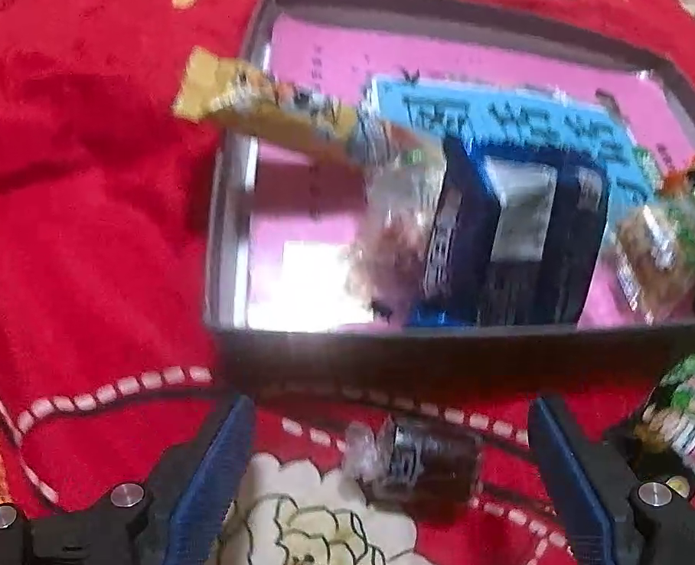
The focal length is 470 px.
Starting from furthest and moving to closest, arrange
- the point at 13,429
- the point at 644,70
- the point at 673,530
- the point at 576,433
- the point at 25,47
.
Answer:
1. the point at 644,70
2. the point at 25,47
3. the point at 13,429
4. the point at 576,433
5. the point at 673,530

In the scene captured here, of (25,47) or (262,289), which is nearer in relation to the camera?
(262,289)

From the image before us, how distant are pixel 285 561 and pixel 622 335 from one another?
0.135 metres

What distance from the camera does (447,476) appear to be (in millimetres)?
129

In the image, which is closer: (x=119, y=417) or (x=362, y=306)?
(x=119, y=417)

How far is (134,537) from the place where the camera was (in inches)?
2.64

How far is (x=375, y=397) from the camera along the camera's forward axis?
15.4 centimetres

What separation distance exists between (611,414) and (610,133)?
18.2 centimetres

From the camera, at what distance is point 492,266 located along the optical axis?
5.26 inches

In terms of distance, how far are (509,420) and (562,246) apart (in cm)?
6.4

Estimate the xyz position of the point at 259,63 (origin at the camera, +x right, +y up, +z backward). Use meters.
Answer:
(-0.048, 0.112, -0.223)

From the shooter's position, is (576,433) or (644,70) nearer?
(576,433)

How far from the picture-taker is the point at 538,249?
13.5 centimetres

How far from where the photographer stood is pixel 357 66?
0.810ft

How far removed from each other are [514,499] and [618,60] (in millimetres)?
316

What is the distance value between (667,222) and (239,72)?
19.1 cm

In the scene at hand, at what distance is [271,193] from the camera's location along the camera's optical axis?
7.59 inches

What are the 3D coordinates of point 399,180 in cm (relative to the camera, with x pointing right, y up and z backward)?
(1.7, 3.3, -15.2)

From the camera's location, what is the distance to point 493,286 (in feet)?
0.451

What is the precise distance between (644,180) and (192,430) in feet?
0.864

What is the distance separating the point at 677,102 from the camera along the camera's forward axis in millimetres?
272

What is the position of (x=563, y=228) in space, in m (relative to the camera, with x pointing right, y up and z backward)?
(0.067, 0.017, -0.136)

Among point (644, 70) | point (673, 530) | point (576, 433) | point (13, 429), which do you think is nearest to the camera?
point (673, 530)
